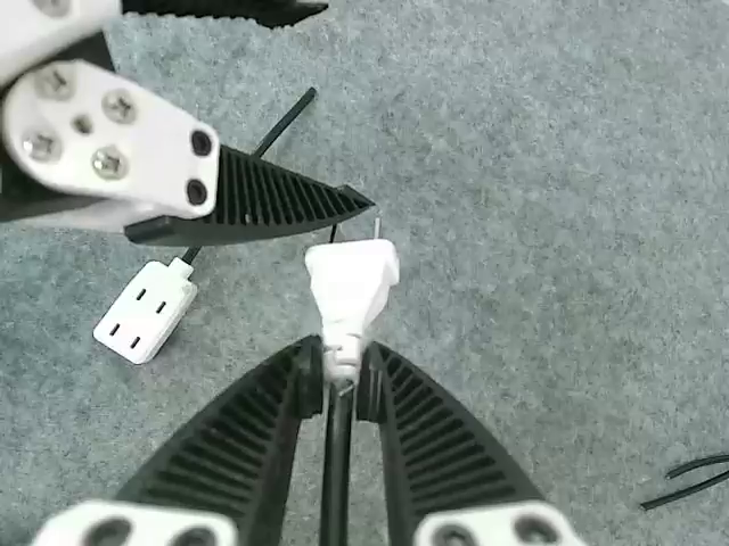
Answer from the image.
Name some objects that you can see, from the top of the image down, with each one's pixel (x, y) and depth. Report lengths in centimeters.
1. black cable: [288, 118]; 29.6 cm
2. black cable: [703, 462]; 34.3 cm
3. black cable: [334, 505]; 10.7 cm

